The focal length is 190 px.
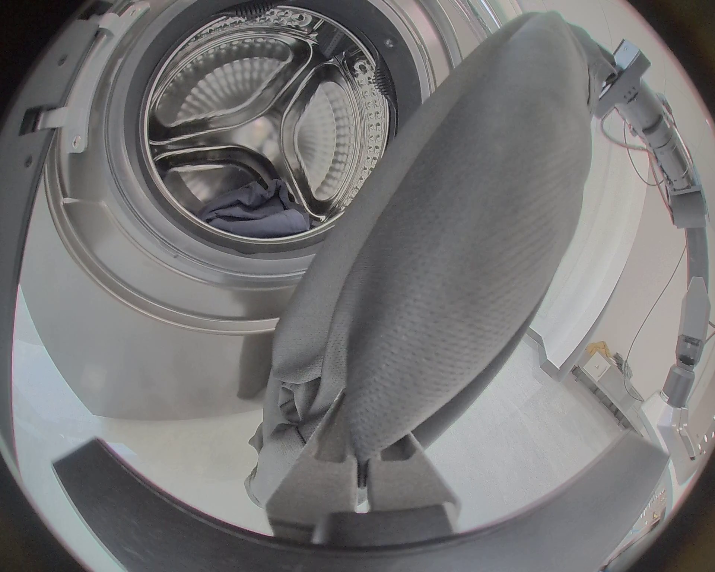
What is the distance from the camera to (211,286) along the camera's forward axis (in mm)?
161

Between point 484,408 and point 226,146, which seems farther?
point 484,408

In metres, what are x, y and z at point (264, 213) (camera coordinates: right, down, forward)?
(-0.158, -0.122, 0.299)

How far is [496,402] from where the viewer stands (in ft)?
1.96

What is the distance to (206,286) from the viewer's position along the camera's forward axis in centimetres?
15.8

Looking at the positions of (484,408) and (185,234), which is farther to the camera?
(484,408)

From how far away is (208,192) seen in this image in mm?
314

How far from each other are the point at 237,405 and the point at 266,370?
0.362ft

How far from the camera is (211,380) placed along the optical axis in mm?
211

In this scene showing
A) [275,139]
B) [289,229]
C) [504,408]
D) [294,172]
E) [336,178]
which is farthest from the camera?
[504,408]

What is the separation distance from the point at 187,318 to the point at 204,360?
6.8 cm

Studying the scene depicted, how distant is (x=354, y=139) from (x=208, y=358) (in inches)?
21.65

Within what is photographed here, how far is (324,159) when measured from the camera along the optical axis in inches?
16.57

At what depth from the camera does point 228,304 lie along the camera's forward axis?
18.1 centimetres

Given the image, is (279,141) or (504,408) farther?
(504,408)

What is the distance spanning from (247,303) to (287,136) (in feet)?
1.16

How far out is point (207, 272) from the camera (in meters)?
0.15

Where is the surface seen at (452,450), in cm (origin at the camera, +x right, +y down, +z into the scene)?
(24.6, 42.7, 37.2)

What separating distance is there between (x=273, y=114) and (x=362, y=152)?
0.23 meters

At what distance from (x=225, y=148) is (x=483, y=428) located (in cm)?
100.0

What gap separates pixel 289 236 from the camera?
25.1cm

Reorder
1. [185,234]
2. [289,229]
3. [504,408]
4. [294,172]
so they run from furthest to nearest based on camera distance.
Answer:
[504,408]
[294,172]
[289,229]
[185,234]

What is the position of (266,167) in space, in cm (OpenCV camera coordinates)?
(-19.1, -25.1, 34.6)
